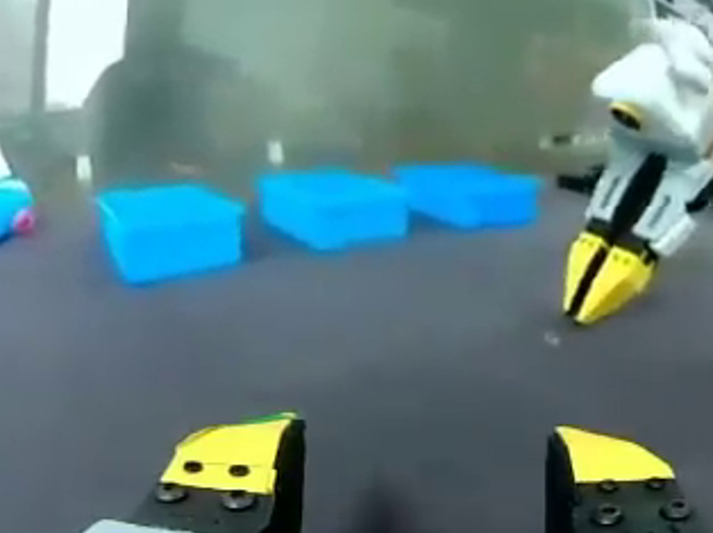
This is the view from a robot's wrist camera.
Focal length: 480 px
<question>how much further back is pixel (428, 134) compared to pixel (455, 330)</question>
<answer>Around 21 in deeper.</answer>
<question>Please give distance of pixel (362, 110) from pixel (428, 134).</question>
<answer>My estimate is 6 in.</answer>
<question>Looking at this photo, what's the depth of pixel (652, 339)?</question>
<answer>I'd say 11 in.</answer>
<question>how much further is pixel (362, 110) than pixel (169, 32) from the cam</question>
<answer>Estimated 8 in.</answer>
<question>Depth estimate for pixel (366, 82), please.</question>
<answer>About 30 in from the camera.</answer>
